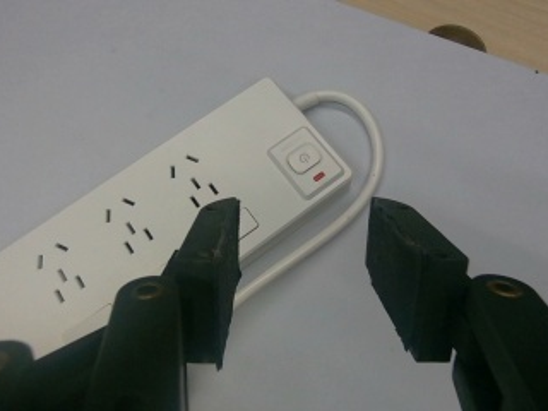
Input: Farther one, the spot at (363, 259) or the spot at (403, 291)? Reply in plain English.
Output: The spot at (363, 259) is the farther one.
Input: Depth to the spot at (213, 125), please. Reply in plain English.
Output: Maybe 8.8 inches.
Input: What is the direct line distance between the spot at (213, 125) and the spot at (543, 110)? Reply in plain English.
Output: The distance is about 8.4 inches.
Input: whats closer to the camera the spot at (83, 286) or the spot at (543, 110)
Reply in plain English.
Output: The spot at (83, 286), by the look of it.
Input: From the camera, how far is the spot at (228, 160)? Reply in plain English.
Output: About 8.5 inches.
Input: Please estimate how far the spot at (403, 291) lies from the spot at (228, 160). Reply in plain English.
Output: It's about 6.0 inches.
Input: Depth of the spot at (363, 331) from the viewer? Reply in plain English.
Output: It's about 8.3 inches away.
